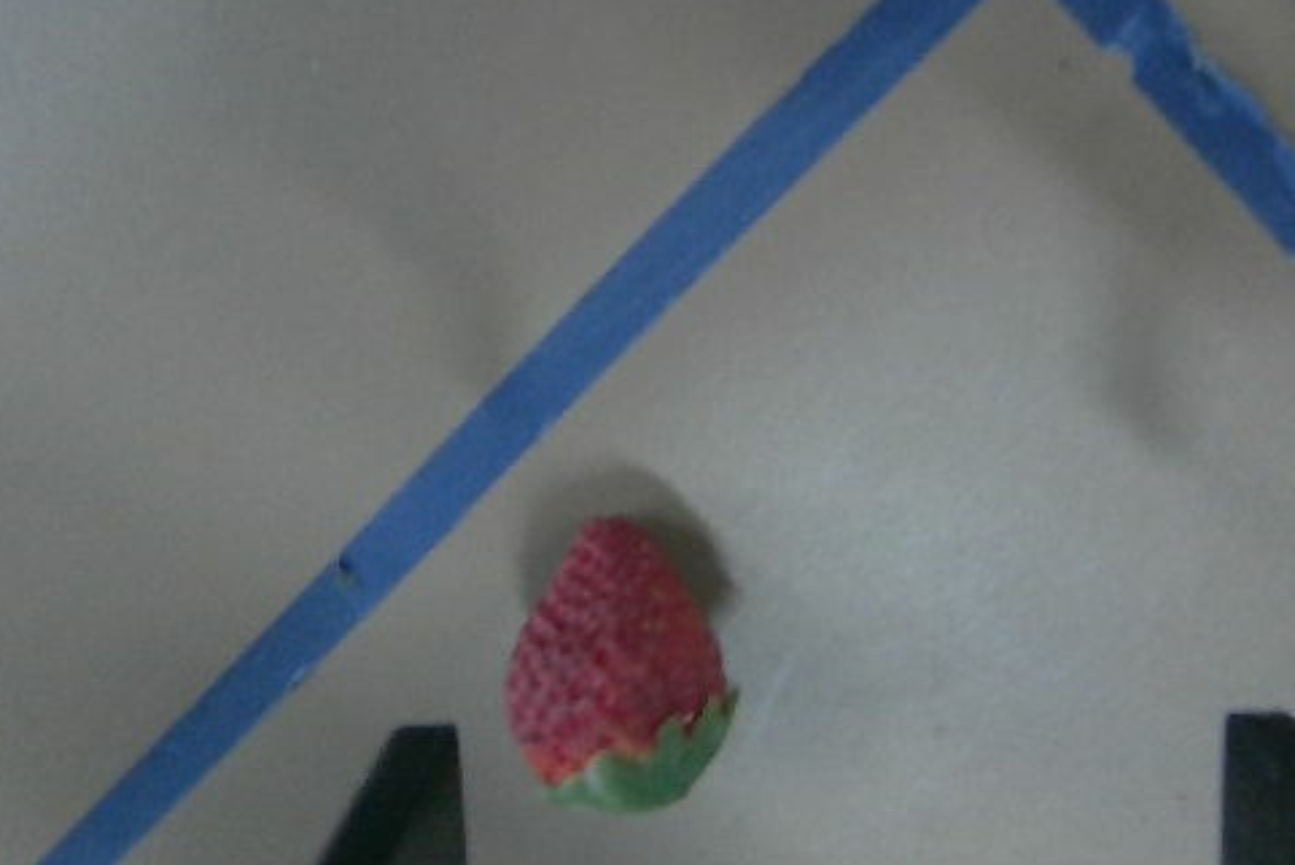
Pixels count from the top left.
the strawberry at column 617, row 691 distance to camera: 16.6 centimeters
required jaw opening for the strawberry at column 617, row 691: 3.1 centimeters
